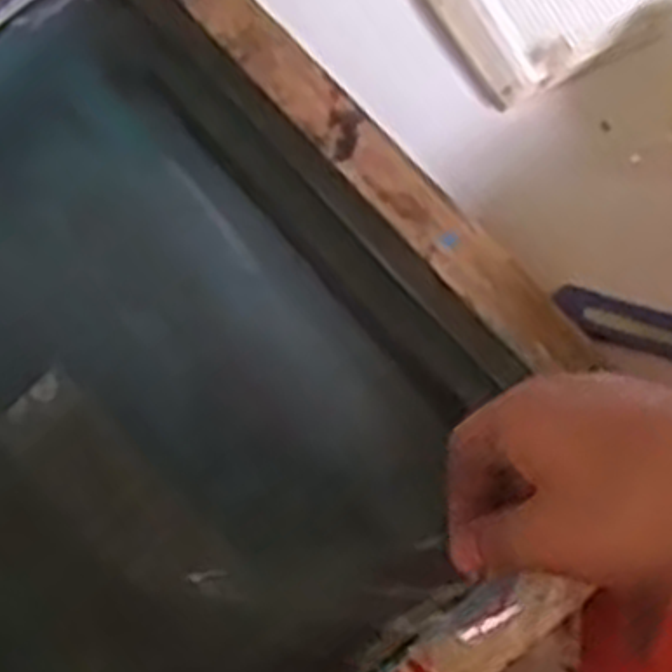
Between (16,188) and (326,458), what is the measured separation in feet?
0.702

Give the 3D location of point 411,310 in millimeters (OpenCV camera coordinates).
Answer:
(37, -12, 650)

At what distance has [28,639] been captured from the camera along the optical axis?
57.9 cm

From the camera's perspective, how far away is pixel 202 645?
1.910 ft

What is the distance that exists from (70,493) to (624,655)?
10.52 inches

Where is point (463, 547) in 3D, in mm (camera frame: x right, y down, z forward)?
(46, 77, 459)

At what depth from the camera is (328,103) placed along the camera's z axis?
2.138 feet

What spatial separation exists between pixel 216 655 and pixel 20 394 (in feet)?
0.539

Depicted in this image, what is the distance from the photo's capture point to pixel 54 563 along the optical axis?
0.592 meters

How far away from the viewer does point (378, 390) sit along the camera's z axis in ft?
2.092

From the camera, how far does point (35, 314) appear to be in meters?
0.638

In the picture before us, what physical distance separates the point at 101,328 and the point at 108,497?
0.089 m

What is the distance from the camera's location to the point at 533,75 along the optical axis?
0.689m

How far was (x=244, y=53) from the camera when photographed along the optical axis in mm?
659

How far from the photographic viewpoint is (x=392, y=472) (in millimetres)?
623

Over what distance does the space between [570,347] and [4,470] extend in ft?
0.913

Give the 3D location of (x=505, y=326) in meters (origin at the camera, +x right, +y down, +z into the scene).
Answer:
(0.079, -0.003, 0.614)
